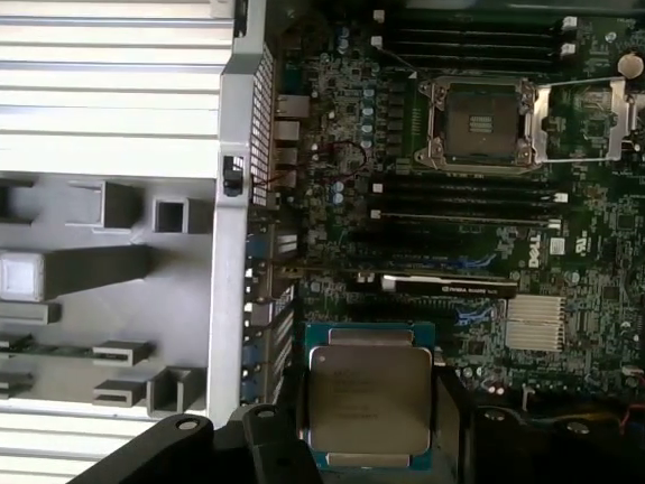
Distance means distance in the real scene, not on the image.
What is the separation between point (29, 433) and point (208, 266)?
0.239 m

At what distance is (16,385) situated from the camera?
0.396 meters

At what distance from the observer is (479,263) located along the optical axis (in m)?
0.358

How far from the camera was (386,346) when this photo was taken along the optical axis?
0.155 metres

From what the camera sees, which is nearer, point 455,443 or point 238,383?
point 455,443

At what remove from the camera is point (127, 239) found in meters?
0.399

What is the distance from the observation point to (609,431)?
0.344 ft

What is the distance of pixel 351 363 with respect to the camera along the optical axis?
0.508ft

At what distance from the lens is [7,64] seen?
410 millimetres

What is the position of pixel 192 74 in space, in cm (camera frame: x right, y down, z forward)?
(-11.5, -14.8, 39.5)

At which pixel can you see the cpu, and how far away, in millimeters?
[367,398], 155 millimeters

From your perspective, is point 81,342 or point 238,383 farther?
point 81,342

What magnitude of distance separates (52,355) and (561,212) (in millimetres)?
445

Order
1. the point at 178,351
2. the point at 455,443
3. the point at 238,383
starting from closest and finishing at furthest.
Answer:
the point at 455,443 < the point at 238,383 < the point at 178,351

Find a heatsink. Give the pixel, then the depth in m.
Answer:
(532,322), 0.352 m

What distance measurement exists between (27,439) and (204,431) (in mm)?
430

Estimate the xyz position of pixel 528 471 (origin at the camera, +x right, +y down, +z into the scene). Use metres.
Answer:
(0.042, 0.046, 0.087)

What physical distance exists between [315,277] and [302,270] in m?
0.056

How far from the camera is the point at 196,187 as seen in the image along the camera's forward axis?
0.393 m
